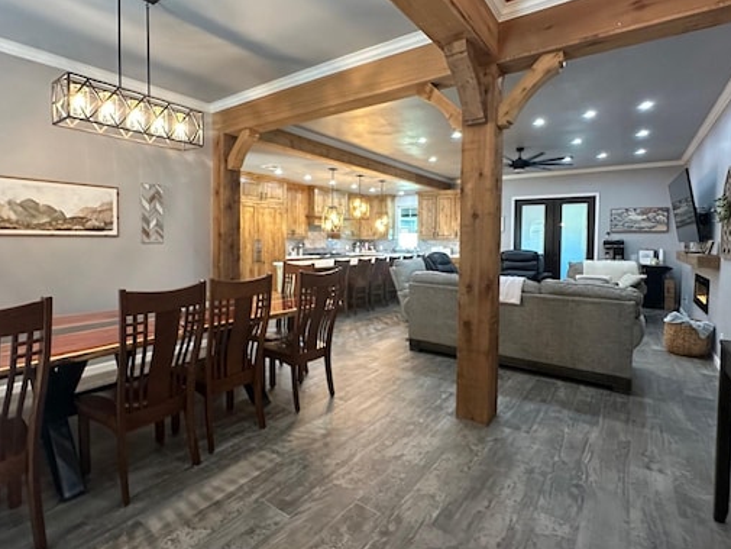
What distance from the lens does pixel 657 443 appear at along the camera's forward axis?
248 centimetres

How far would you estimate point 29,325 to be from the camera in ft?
4.84

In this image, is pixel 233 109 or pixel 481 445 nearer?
pixel 481 445

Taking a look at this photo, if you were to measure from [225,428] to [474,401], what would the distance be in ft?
5.68

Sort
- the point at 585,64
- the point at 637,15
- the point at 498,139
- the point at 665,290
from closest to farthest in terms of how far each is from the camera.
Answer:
the point at 637,15, the point at 498,139, the point at 585,64, the point at 665,290

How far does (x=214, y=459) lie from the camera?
2.31 metres

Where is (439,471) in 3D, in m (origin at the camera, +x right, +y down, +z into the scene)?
(0.41, 1.09, 2.21)

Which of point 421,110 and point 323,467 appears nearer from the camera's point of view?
point 323,467

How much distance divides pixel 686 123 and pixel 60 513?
6.88 meters

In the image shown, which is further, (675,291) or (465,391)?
(675,291)

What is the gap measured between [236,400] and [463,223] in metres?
2.26

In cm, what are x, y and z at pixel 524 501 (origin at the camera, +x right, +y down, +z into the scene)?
(78, 111, 196)

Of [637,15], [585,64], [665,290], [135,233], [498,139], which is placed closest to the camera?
[637,15]

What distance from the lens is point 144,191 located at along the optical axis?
3813mm

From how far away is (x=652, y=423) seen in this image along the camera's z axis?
9.06 feet

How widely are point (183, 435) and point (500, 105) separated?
3.03 metres

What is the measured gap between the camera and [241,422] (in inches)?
110

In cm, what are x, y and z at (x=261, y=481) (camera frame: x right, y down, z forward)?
(-55, 109, 212)

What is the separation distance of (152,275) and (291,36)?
8.82ft

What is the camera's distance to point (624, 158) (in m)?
6.74

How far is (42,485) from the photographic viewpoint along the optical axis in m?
2.09

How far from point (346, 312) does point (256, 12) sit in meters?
4.88

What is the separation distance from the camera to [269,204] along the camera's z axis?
7958mm
